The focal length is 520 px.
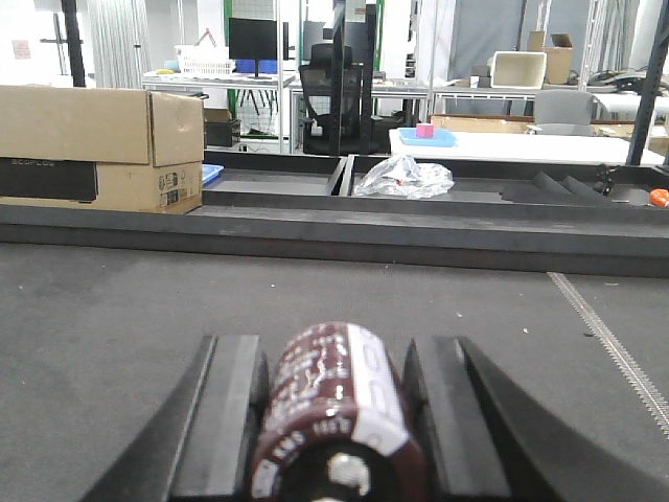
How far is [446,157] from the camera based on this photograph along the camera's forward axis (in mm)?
1762

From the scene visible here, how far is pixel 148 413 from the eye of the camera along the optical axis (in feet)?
1.847

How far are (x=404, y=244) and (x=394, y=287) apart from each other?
0.097m

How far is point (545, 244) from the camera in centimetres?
88.7

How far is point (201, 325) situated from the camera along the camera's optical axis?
0.728 m

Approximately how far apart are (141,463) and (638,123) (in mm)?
1908

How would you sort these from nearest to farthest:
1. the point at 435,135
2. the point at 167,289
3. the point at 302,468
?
the point at 302,468
the point at 167,289
the point at 435,135

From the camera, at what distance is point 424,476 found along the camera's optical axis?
0.271 ft

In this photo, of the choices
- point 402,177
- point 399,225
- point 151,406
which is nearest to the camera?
point 151,406

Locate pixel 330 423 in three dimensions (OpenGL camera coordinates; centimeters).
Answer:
(0.0, -3.0, -8.3)

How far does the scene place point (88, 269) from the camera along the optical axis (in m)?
0.894

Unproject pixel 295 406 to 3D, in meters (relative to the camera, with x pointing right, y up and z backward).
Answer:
(-0.006, -0.029, -0.087)

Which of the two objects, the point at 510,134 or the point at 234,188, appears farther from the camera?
the point at 510,134

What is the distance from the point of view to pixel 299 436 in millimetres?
83

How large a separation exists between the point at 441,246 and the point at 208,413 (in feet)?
2.761

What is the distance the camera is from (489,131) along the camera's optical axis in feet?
8.874

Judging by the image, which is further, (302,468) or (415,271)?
(415,271)

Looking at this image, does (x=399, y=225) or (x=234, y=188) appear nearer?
(x=399, y=225)

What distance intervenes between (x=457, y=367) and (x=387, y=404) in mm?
21

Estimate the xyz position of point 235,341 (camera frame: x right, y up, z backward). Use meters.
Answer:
(-0.020, -0.022, -0.108)

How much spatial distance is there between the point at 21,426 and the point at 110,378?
10.2cm

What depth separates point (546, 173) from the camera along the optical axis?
1.708m

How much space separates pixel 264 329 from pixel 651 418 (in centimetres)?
47.2
